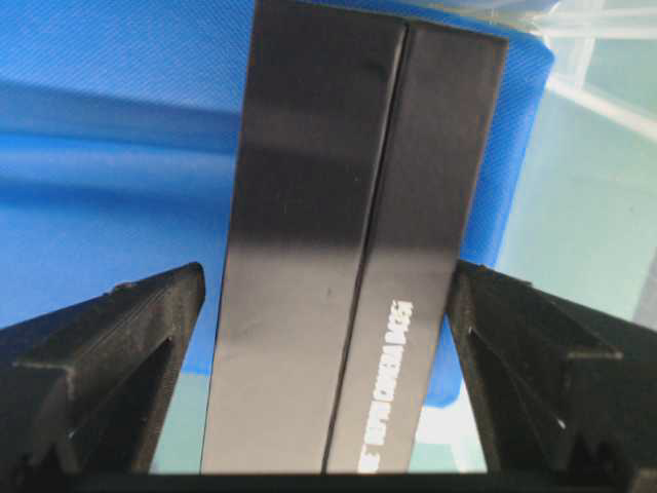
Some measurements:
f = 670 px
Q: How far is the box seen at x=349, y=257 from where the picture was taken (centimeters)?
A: 15.0 cm.
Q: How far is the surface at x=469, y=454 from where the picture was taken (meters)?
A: 0.288 m.
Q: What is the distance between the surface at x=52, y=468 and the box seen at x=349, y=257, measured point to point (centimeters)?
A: 7.8 cm.
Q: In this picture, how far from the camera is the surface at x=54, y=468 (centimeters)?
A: 9.2 cm.
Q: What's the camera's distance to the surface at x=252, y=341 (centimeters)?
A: 15.8 cm.
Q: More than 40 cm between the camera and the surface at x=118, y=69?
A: No.
